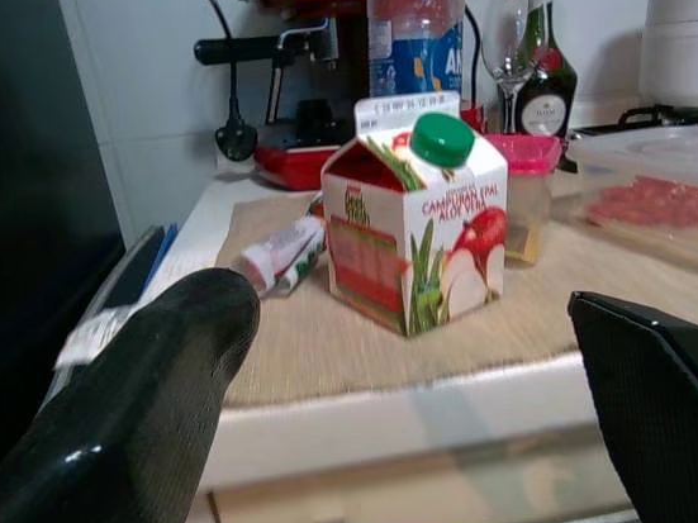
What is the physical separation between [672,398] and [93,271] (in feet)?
1.934

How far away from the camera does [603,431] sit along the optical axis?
0.297ft

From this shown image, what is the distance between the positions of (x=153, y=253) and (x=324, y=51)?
0.311m

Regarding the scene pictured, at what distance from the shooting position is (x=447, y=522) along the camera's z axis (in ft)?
0.863

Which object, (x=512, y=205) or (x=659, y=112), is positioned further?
(x=659, y=112)

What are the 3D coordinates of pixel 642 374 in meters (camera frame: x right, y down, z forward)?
(0.045, 0.017, 0.077)

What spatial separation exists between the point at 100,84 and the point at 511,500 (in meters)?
0.658

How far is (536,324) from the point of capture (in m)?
0.249

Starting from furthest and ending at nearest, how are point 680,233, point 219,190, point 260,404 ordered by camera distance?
point 219,190, point 680,233, point 260,404

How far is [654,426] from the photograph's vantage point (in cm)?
7.4

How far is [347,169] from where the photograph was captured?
0.256 metres

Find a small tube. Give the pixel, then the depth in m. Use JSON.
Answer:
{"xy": [283, 255], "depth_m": 0.304}

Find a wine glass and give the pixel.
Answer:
(509, 53)

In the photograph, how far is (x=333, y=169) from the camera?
264 millimetres

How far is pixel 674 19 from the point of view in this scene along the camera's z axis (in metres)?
0.571

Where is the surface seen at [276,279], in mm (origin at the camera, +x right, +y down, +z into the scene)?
(-41, 10, 297)

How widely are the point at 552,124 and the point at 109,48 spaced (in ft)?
1.851

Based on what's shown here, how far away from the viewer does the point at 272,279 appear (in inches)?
11.60

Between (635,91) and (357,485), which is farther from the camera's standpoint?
(635,91)
